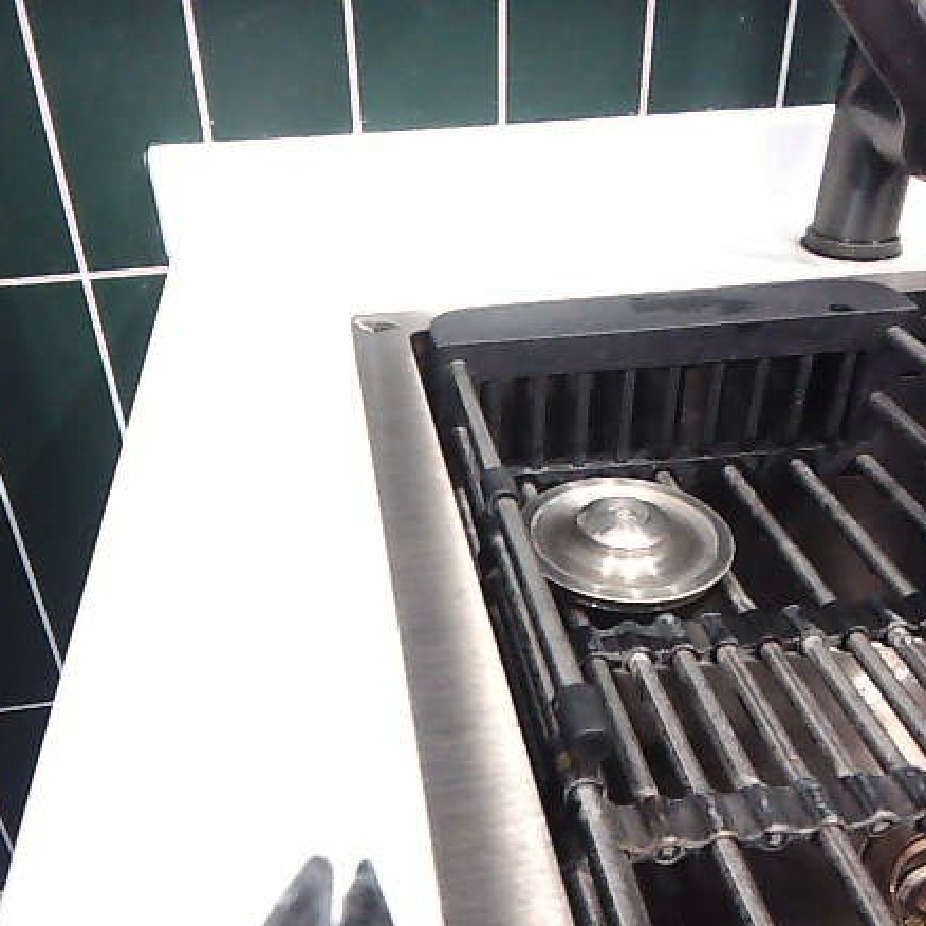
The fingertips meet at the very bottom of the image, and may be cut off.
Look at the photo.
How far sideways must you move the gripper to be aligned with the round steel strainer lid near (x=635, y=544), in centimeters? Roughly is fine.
8 cm to the right
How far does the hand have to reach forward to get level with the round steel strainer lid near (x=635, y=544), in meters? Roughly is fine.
0.25 m
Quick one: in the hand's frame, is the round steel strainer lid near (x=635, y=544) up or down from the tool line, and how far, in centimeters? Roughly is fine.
11 cm down
